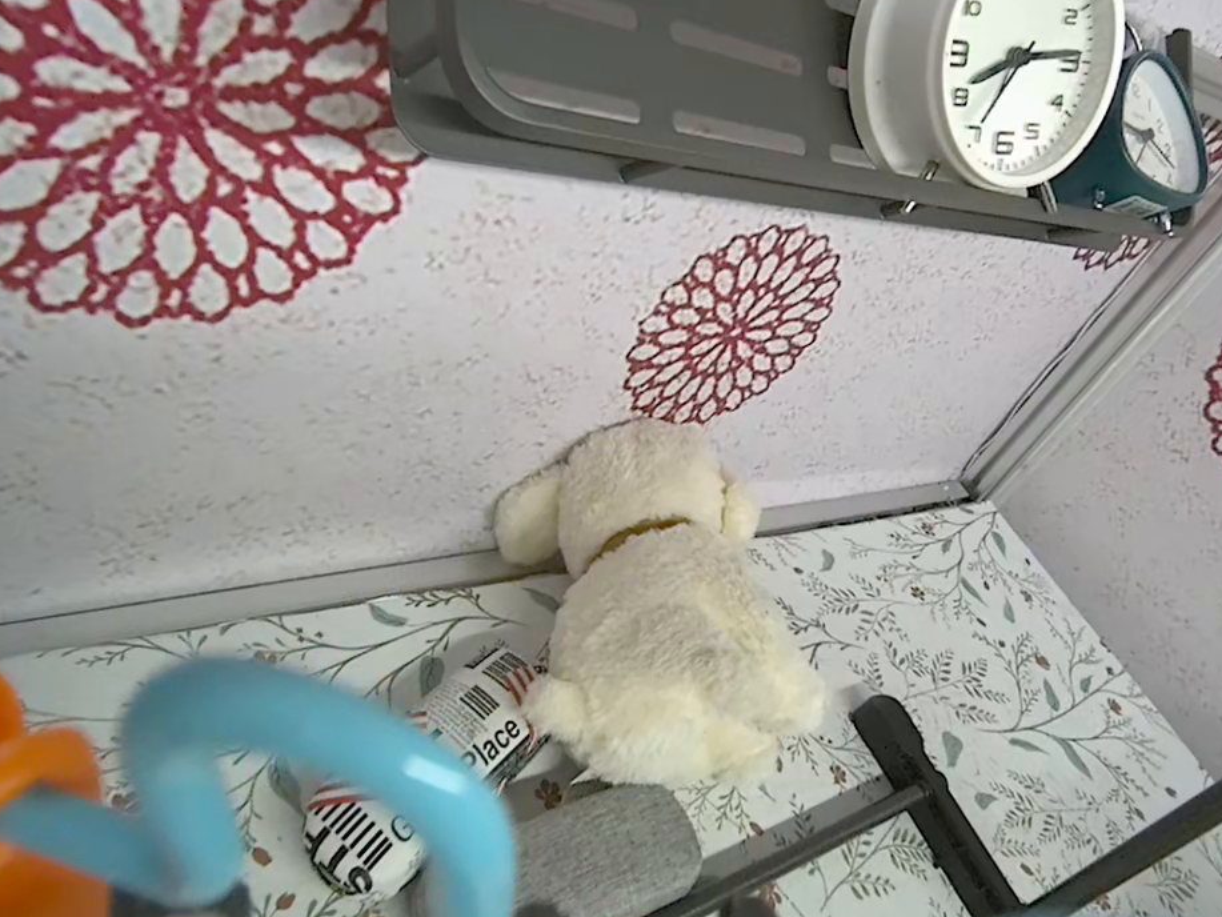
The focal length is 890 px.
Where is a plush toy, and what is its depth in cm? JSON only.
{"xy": [676, 684], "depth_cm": 48.3}
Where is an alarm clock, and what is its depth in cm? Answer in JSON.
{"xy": [986, 39], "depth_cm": 38.1}
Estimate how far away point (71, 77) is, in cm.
32.0
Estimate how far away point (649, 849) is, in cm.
48.5
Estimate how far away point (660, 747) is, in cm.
49.1
